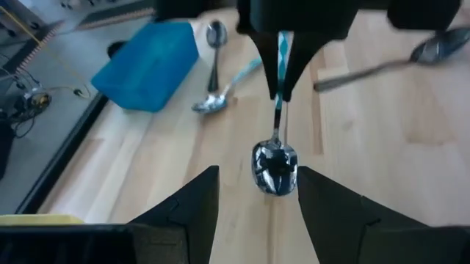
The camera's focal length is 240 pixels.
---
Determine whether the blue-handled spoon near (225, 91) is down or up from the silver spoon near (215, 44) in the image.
down
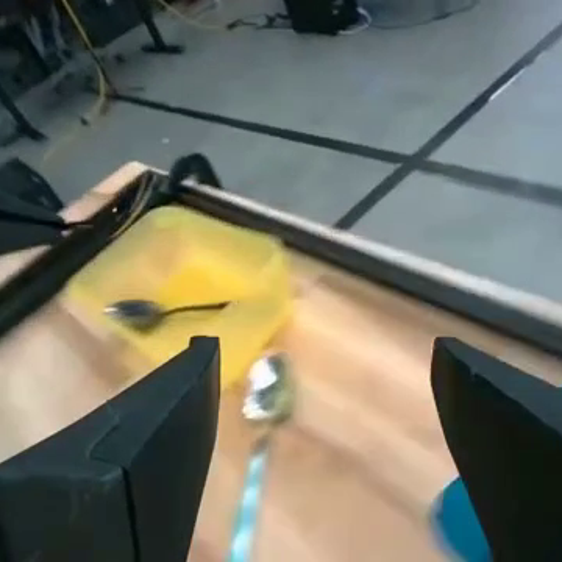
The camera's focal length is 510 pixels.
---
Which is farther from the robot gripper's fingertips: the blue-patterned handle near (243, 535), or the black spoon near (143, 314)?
black spoon
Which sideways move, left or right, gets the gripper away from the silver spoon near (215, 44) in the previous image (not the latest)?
right
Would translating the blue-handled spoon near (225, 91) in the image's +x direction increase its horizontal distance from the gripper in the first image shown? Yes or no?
No
